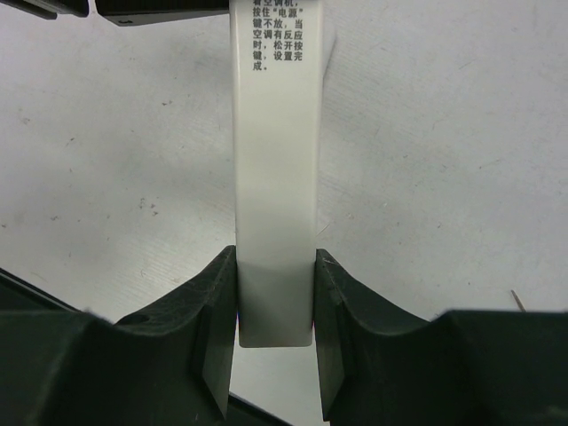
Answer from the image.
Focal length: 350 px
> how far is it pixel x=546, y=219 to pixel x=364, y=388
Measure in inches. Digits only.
13.5
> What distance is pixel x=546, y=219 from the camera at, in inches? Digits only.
12.6
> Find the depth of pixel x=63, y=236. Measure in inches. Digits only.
13.2
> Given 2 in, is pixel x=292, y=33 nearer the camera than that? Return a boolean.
False
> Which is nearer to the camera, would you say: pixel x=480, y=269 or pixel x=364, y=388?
pixel x=364, y=388
